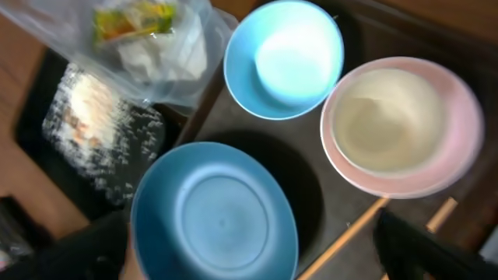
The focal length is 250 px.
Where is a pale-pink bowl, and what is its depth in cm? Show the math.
Pixel: (459, 117)
Opposite edges: (401, 57), (401, 198)
Span in the image = 198 - 57 = 141 px
Actual span ≈ 12.0 cm
Distance = focal length · actual span / span in the image = 250 · 12.0 / 141 = 21.3 cm
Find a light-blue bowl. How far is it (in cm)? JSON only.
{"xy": [284, 57], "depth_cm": 29.4}
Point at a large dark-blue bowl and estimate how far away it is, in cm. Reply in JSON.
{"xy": [214, 214], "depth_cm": 32.1}
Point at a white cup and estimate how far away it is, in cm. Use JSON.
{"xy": [386, 120], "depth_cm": 25.1}
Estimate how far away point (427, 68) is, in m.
0.209
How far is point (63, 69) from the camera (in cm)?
42.3
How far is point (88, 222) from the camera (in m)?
0.344
